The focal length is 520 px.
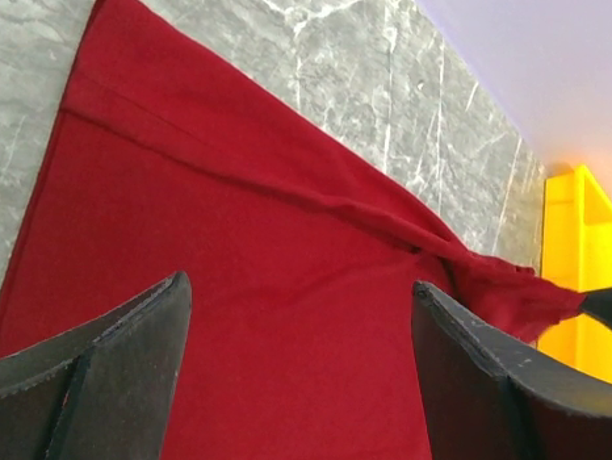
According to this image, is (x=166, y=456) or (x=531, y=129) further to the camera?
(x=531, y=129)

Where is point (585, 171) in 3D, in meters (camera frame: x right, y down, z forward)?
(0.446, -0.093, 0.803)

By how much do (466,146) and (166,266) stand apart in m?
0.45

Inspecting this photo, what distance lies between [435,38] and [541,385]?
23.59 inches

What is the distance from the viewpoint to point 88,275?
0.29 m

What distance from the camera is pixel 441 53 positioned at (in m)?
0.61

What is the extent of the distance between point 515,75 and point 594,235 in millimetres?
449

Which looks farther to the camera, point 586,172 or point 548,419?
point 586,172

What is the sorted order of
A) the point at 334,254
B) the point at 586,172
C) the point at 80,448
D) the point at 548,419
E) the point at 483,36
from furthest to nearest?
the point at 586,172, the point at 483,36, the point at 334,254, the point at 80,448, the point at 548,419

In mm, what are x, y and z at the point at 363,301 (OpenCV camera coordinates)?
(51, 64, 460)

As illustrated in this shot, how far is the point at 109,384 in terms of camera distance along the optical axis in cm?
9.6

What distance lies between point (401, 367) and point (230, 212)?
241mm

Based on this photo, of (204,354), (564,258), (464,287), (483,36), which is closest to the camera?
(204,354)

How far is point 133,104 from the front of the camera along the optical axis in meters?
0.31

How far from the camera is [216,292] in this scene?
13.76 inches

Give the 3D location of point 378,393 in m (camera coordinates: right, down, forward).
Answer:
(0.066, 0.148, 0.463)

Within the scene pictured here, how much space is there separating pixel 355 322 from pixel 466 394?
36.1 cm

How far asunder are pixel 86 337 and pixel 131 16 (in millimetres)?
268

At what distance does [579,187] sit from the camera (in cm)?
78.5

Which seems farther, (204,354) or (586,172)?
(586,172)

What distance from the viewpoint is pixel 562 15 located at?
558 mm

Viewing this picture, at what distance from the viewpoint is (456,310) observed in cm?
11.7

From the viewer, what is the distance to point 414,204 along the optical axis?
516mm
